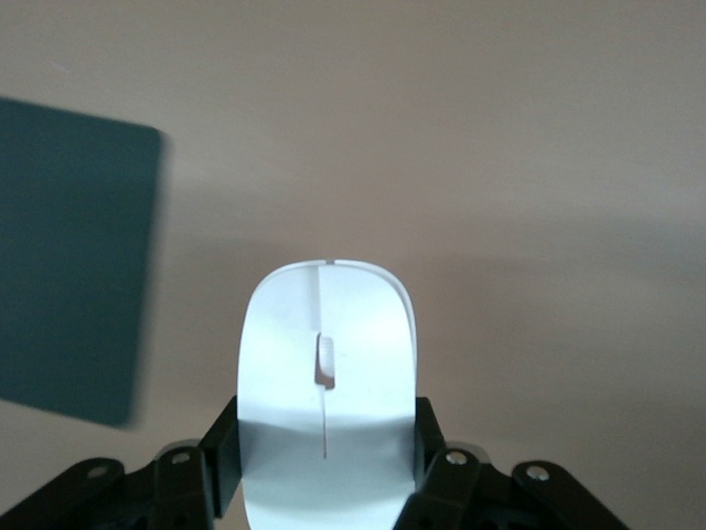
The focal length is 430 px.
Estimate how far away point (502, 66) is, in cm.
24.3
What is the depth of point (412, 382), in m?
0.14
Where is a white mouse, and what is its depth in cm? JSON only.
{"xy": [327, 363], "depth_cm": 14.1}
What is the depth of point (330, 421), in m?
0.14
